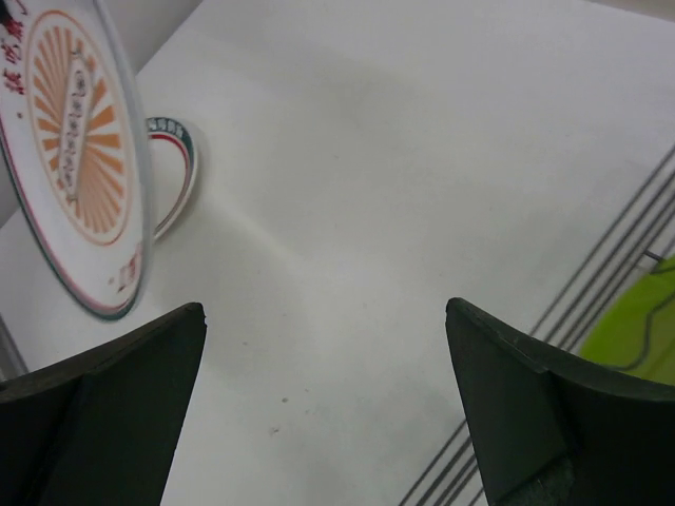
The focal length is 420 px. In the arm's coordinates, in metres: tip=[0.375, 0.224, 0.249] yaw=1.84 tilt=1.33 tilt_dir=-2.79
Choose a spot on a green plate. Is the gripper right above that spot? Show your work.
Green plate: at (631, 342)
Going straight down, the gripper lands at: (420, 388)
Offset right in the image: about 0.138 m
Offset up in the image: about 0.012 m
Image right, in the arm's axes = (cos(yaw), sin(yaw)) = (cos(1.84), sin(1.84)) = (-0.266, 0.964)
Image up, in the arm's axes = (-sin(yaw), cos(yaw)) = (-0.964, -0.266)
Move = offset right * image right + offset up * image up = 0.138 * (-0.266, 0.964) + 0.012 * (-0.964, -0.266) = (-0.048, 0.130) m
Target = tip + move = (0.375, 0.224) + (-0.048, 0.130) = (0.327, 0.354) m
Length of the move = sqrt((-0.048)^2 + 0.130^2) = 0.139 m
Lined up (within 0.02 m)? 0.139 >= 0.02, so no
